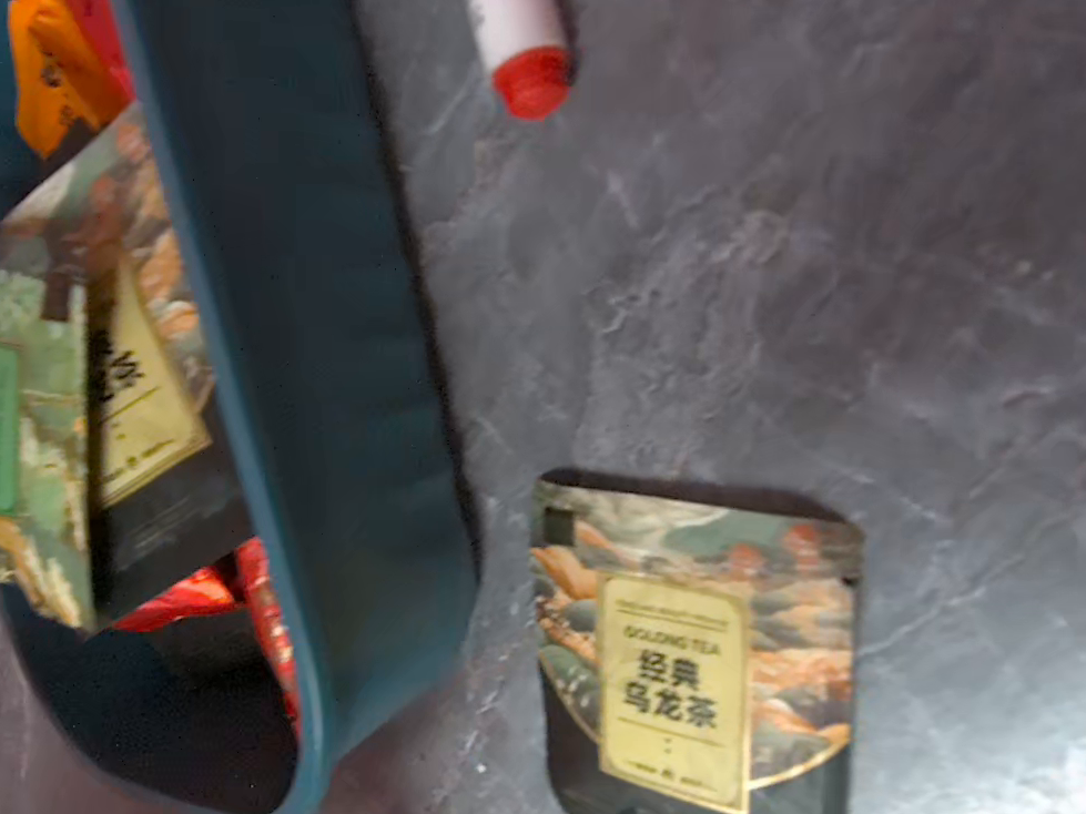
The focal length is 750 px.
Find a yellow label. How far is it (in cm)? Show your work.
Position in the image: (672, 633)
Edges: (671, 796), (673, 585)
Size in pixels = √((673 - 671)² + (796 - 585)²) = 211 px
Actual size ≈ 4.8 cm
Depth = focal length · actual size / size in pixels = 750 · 4.8 / 211 = 17.1 cm
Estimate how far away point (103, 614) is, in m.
0.175
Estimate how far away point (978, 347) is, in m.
0.125
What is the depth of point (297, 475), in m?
0.144
